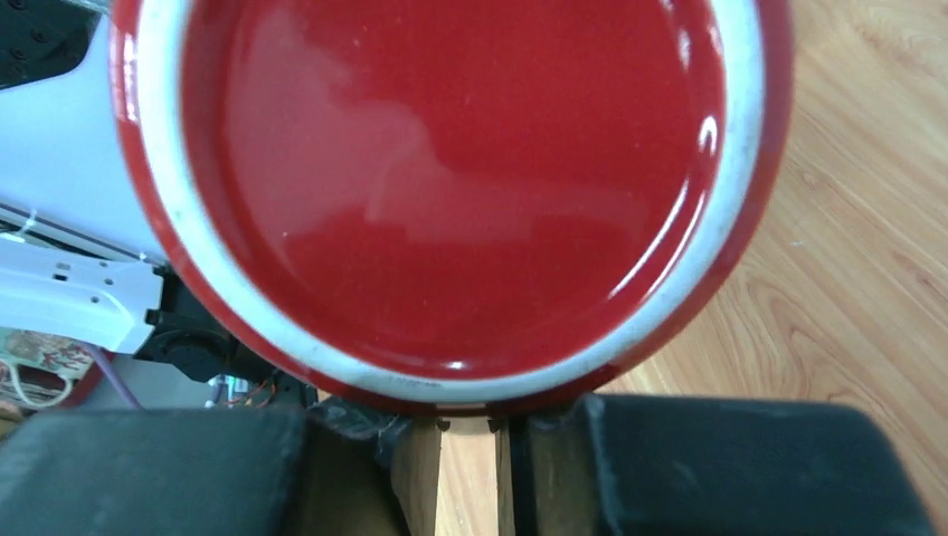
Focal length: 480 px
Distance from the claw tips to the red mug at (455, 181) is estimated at 7.7 centimetres.
